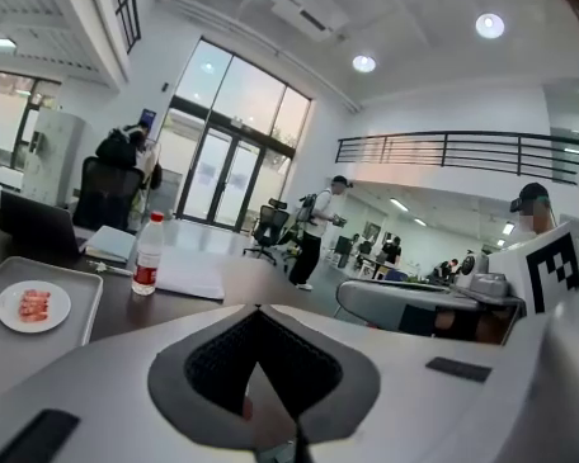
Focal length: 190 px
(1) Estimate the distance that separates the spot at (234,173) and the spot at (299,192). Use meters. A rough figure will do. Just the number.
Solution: 1.7
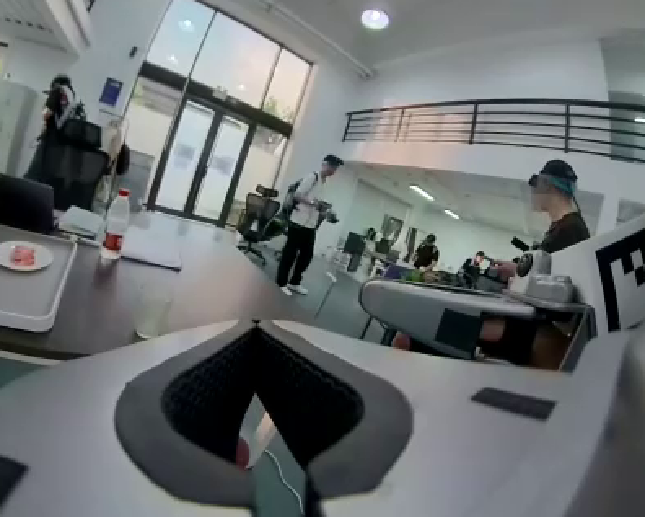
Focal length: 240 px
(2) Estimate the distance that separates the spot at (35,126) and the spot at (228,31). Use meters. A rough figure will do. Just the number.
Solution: 3.9
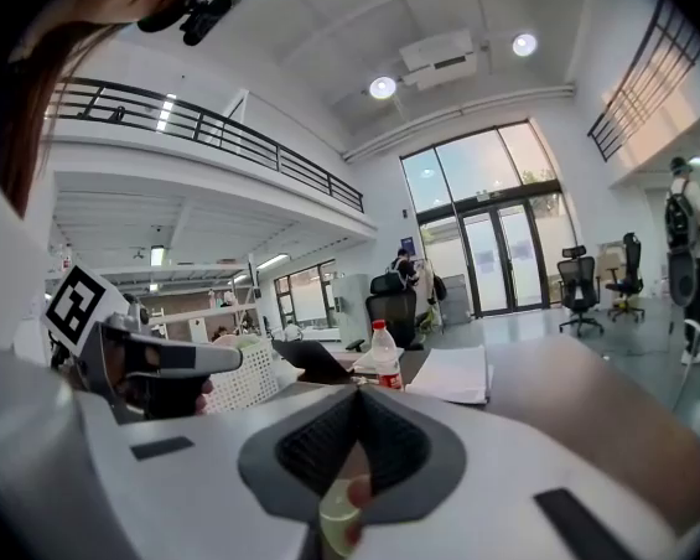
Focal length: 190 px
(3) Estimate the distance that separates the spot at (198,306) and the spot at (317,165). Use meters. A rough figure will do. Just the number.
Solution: 4.7
